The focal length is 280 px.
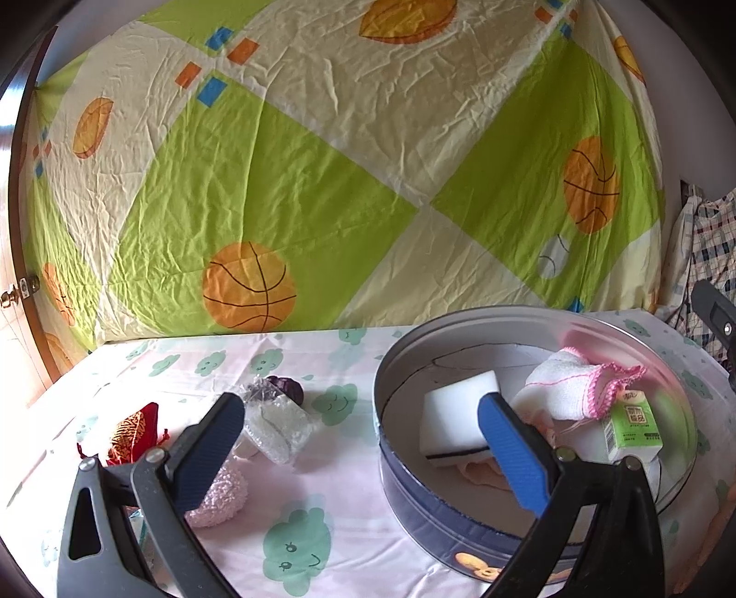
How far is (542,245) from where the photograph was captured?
1.135ft

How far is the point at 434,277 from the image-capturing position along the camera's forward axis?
1.261 ft

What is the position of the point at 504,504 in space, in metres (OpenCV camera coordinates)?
(0.095, 0.125, 0.136)

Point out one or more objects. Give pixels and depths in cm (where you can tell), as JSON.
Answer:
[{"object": "green tissue pack", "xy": [633, 426]}, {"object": "red pouch", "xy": [131, 433], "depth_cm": 17.6}, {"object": "white sponge", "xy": [456, 414], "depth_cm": 16.9}, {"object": "worktop", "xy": [322, 483], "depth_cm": 18.1}, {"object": "round tin", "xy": [414, 515], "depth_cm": 12.0}]

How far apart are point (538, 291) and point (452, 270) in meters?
0.151

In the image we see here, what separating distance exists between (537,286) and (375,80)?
370mm

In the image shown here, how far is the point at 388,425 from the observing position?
0.210 meters

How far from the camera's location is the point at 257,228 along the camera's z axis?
0.330 metres

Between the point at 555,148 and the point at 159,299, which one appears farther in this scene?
the point at 159,299

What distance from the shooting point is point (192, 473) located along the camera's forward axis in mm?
64

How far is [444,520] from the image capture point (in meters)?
0.096

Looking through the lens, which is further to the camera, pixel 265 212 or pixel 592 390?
pixel 265 212

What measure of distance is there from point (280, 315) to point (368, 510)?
30.8 centimetres

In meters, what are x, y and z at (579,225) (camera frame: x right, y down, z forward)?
(0.341, -0.138, 0.321)

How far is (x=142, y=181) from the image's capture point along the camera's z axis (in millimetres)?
293

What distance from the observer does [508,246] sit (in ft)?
1.172

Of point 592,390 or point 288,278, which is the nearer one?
point 592,390

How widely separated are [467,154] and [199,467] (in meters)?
0.380
